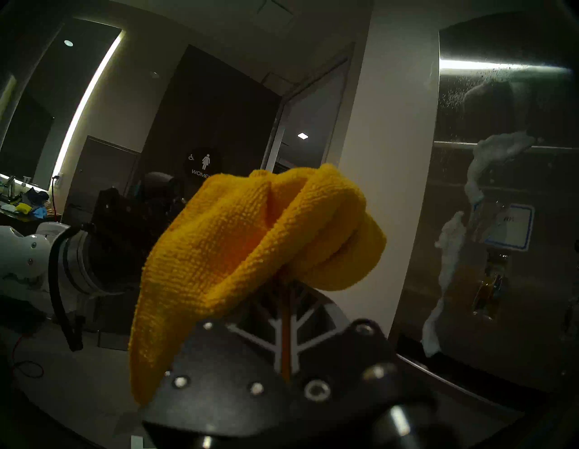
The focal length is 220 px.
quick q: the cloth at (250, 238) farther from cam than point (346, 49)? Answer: nope
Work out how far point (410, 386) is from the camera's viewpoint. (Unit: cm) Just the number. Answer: 4.8
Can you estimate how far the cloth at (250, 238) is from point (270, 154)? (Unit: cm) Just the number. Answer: 199.3
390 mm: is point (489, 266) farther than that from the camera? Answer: nope
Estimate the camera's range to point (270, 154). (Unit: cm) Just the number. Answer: 198.9
